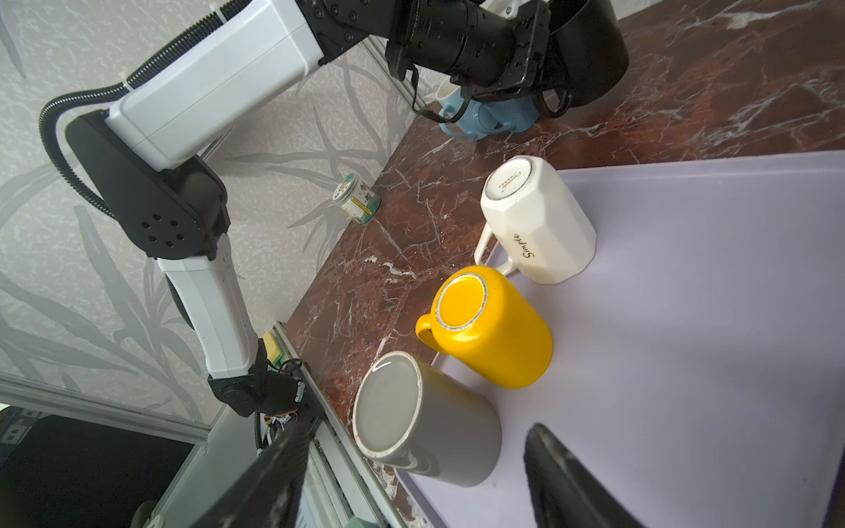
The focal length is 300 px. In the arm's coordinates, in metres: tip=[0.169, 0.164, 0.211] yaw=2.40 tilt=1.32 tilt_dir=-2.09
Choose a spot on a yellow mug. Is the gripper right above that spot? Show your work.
Yellow mug: pixel (482, 325)
Spot straight below the gripper: (600, 508)
Error right in the image ≈ -0.018 m
Error up in the image ≈ 0.099 m
Image right, in the arm's axes = (cos(yaw), sin(yaw)) = (cos(2.40), sin(2.40)) = (-0.737, 0.675)
Image up, in the arm's axes = (-sin(yaw), cos(yaw)) = (-0.675, -0.737)
Move = error right × image right + error up × image up = -0.018 × (-0.737, 0.675) + 0.099 × (-0.675, -0.737) = (-0.054, -0.085) m
Target = tip + move = (0.169, 0.164) + (-0.054, -0.085) = (0.115, 0.079) m
Distance to move = √((-0.054)² + (-0.085)²) = 0.101 m
Lined up (within 0.02 m)? 0.101 ≥ 0.02, so no
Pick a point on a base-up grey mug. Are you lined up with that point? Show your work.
Base-up grey mug: pixel (427, 426)
Spot straight below the gripper: (600, 508)
Error right in the image ≈ -0.070 m
Error up in the image ≈ 0.041 m
Image right, in the arm's axes = (cos(yaw), sin(yaw)) = (cos(2.40), sin(2.40)) = (-0.737, 0.675)
Image up, in the arm's axes = (-sin(yaw), cos(yaw)) = (-0.675, -0.737)
Move = error right × image right + error up × image up = -0.070 × (-0.737, 0.675) + 0.041 × (-0.675, -0.737) = (0.024, -0.077) m
Target = tip + move = (0.169, 0.164) + (0.024, -0.077) = (0.193, 0.087) m
Distance to move = √(0.024² + (-0.077)²) = 0.081 m
Lined up (within 0.02 m)? 0.081 ≥ 0.02, so no
